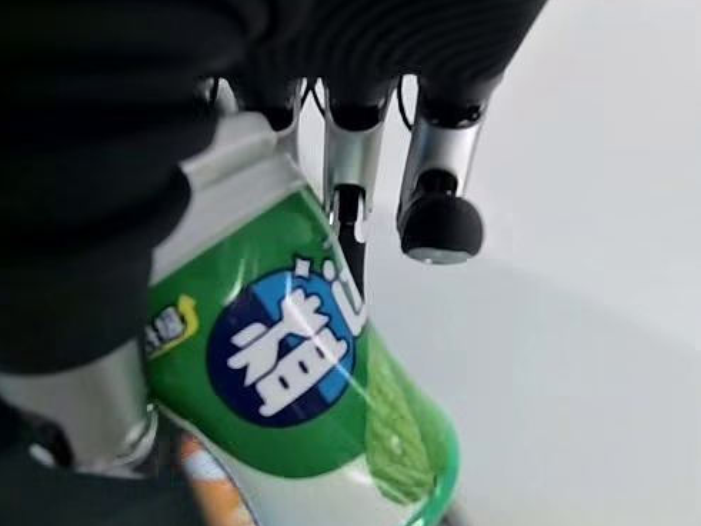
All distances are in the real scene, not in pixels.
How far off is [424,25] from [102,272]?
6.6cm

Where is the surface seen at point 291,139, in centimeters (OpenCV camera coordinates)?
(-1.9, -4.0, 14.9)

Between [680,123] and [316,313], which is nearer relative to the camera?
[316,313]

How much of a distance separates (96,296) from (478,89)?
0.091 meters

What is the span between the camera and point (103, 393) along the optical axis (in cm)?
7.6

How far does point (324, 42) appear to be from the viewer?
8.4 centimetres

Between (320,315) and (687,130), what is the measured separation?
57.4cm

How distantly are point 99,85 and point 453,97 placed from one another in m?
0.088

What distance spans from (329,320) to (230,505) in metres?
0.443

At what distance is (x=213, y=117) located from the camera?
6.5cm

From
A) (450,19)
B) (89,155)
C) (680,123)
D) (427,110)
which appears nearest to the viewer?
(89,155)

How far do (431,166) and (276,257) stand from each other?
0.192 feet

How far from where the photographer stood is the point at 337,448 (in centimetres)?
9.9

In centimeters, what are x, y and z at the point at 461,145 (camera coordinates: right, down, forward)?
(2.9, -3.1, 12.7)

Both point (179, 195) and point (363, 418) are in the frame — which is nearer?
point (179, 195)

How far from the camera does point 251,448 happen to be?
0.318ft

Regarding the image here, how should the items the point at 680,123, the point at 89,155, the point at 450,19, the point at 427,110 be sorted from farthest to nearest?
the point at 680,123
the point at 427,110
the point at 450,19
the point at 89,155

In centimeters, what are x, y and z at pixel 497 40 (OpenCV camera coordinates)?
(2.6, -4.0, 8.8)

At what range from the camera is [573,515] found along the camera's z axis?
0.450m

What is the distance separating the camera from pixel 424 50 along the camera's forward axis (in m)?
0.089

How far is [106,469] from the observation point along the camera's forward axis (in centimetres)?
8.8

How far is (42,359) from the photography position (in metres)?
0.065

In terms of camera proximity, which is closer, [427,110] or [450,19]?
[450,19]
